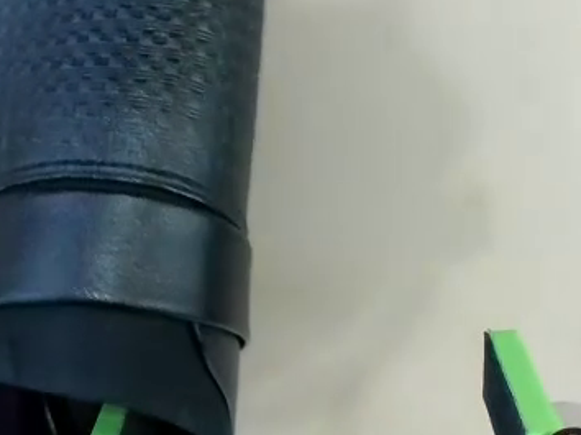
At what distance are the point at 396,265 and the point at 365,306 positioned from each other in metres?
0.020

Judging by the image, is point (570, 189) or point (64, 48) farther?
point (570, 189)

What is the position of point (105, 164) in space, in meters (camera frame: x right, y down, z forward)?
(-0.037, -0.010, 0.116)

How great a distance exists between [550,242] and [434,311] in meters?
0.056

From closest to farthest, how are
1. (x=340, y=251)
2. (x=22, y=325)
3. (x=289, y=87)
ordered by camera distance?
1. (x=22, y=325)
2. (x=289, y=87)
3. (x=340, y=251)

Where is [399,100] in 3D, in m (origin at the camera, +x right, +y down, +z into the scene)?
(0.037, -0.039, 0.195)

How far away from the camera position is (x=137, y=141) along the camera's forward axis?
11.8 cm

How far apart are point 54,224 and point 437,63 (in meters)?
0.136

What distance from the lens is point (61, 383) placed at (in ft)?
0.336

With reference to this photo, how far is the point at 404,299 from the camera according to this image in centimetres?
22.6

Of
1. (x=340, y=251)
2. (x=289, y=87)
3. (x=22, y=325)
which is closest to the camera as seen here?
(x=22, y=325)

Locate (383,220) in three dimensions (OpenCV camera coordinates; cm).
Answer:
(3.3, 0.1, 21.2)

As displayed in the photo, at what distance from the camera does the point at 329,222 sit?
0.209 meters

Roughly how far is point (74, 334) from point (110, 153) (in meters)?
0.037

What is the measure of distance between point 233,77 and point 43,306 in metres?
0.065

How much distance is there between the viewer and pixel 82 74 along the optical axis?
0.118 m

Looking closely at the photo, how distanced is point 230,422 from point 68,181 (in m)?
0.061

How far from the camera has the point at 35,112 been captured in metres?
0.118

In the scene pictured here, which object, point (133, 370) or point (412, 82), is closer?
point (133, 370)

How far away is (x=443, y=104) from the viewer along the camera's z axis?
0.649 feet

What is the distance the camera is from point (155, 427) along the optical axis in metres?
0.125

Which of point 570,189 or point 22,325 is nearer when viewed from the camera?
point 22,325

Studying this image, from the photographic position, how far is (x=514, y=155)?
0.209 m
